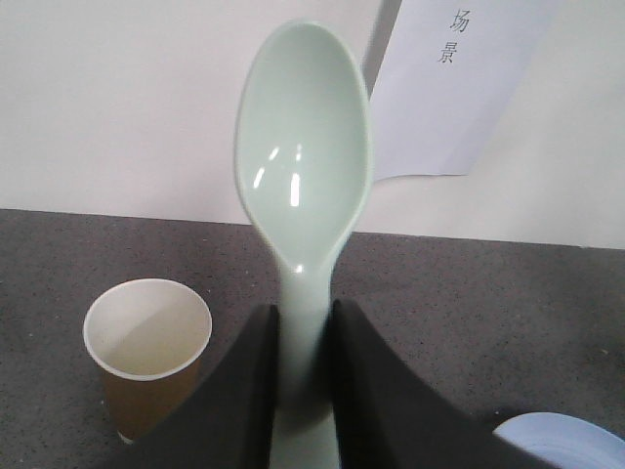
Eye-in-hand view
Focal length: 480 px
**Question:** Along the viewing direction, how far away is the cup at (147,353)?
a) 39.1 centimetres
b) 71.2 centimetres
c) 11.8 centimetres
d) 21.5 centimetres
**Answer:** a

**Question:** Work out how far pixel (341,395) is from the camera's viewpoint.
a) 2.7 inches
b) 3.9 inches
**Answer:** b

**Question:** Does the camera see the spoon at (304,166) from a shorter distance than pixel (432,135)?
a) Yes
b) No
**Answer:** a

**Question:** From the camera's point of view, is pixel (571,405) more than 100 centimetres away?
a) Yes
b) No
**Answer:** b

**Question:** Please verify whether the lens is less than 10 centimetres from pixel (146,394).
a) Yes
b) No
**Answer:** b

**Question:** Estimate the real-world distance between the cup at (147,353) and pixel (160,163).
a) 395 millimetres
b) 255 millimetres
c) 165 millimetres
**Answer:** b

